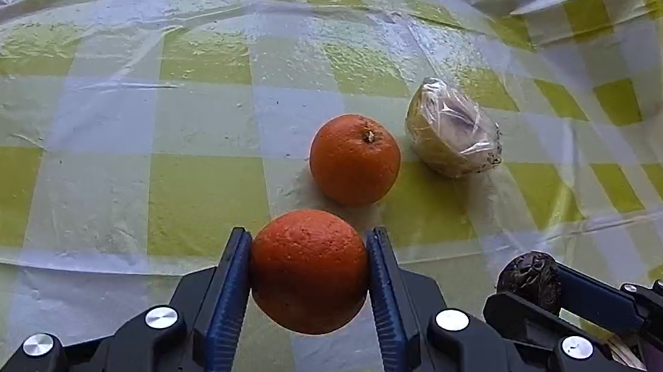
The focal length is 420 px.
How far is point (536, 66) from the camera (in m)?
0.405
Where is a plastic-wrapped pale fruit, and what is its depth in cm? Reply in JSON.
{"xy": [454, 128], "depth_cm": 22.5}
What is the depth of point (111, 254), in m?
0.156
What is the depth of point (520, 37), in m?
0.443
